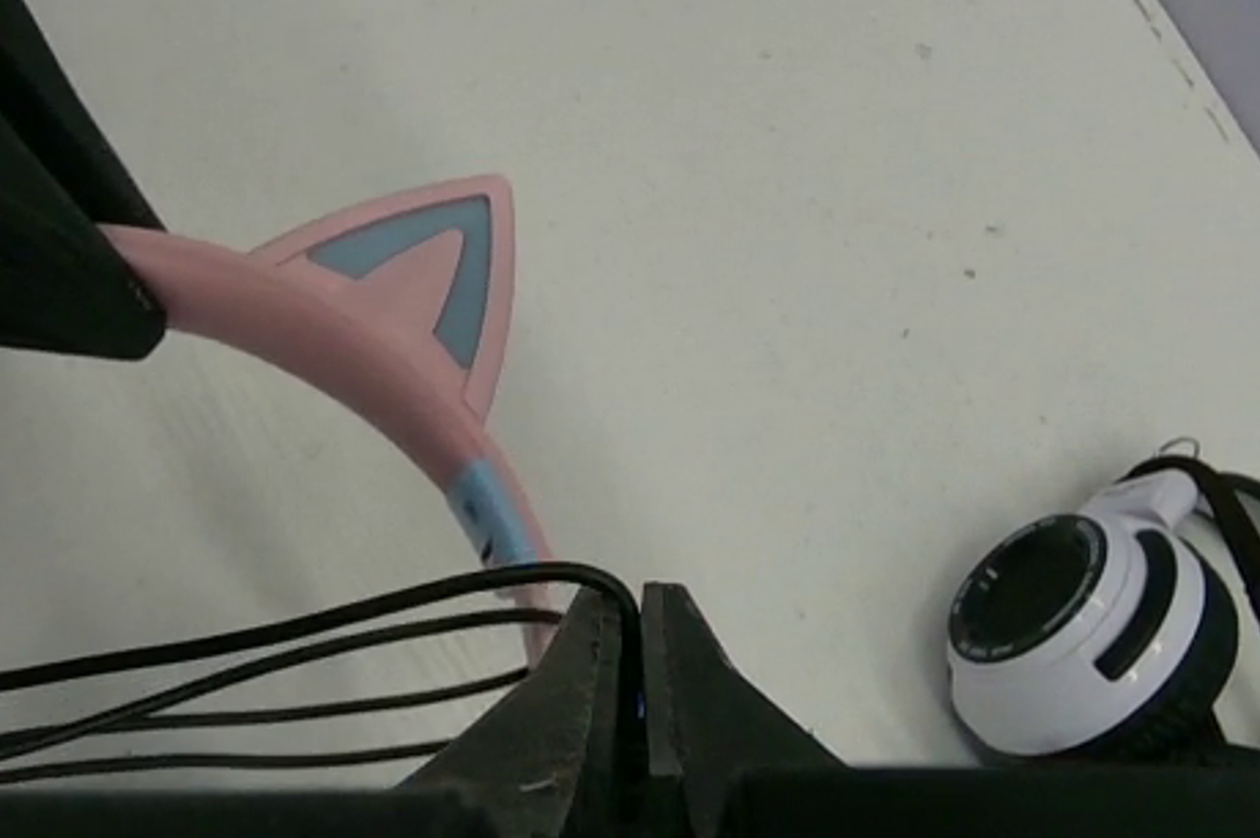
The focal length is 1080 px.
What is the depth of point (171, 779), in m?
0.318
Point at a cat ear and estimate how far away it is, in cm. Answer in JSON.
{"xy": [420, 258], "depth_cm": 20.7}
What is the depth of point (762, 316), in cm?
42.7
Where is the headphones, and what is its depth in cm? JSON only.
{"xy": [1097, 628], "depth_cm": 34.1}
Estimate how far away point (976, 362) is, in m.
0.457
